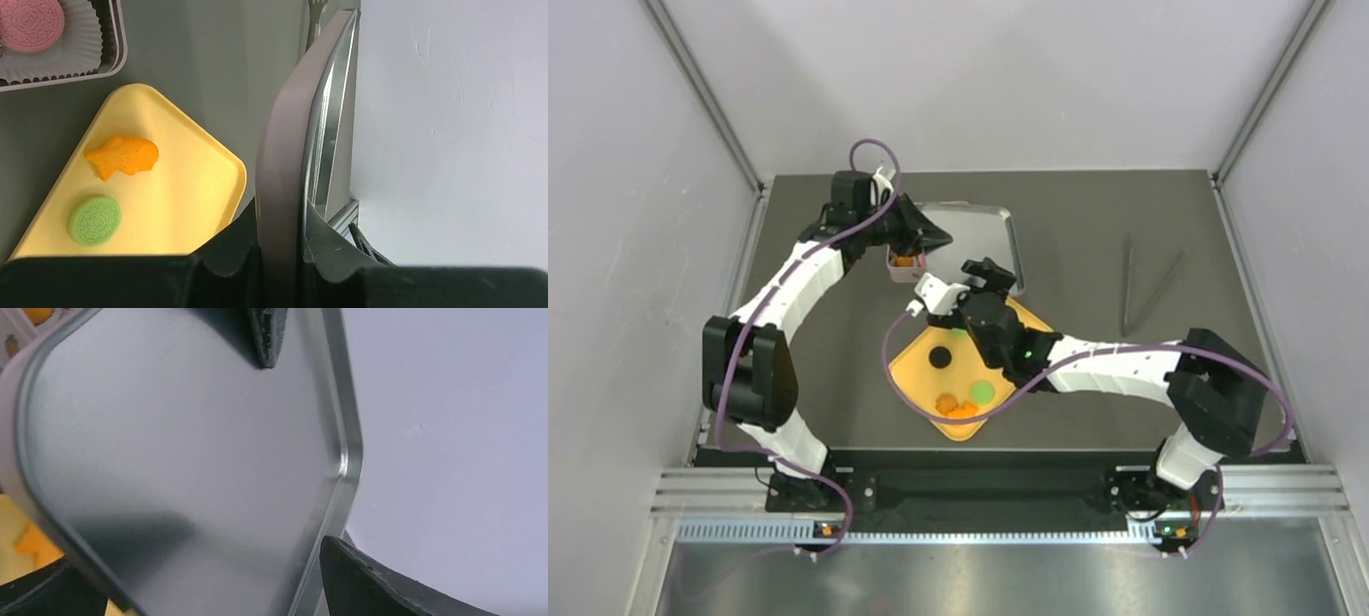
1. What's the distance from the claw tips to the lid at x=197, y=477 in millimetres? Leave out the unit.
31
